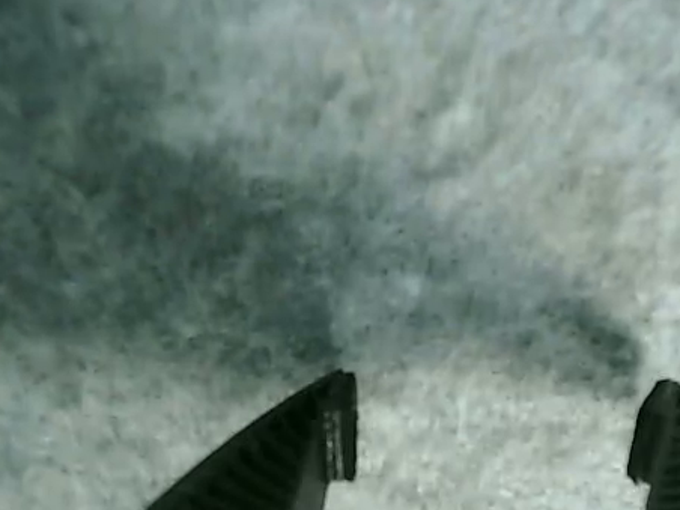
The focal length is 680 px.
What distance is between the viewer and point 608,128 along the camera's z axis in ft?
0.349

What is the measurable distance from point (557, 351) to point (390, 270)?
34 mm

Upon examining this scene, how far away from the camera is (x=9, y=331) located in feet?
0.421

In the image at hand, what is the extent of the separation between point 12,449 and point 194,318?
1.81 inches

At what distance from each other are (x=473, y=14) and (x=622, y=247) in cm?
4.6

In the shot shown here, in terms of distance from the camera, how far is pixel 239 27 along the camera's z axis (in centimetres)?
10.8

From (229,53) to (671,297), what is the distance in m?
0.085

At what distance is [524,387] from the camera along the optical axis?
0.401 feet

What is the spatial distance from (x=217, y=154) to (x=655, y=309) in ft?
0.262

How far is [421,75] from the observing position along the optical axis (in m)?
0.107

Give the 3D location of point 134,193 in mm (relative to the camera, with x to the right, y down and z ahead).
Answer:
(-34, -10, 118)

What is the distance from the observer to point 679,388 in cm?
11.0

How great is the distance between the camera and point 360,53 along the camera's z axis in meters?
0.107

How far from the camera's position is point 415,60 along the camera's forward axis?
0.106m

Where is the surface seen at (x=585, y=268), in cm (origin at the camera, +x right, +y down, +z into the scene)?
(4.3, 0.2, 11.4)

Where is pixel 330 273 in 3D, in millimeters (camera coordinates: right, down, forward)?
(-2, 3, 119)

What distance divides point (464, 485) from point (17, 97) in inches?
4.07

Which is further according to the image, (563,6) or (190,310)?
(190,310)

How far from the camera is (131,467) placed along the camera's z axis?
0.135 m

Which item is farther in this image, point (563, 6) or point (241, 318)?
point (241, 318)
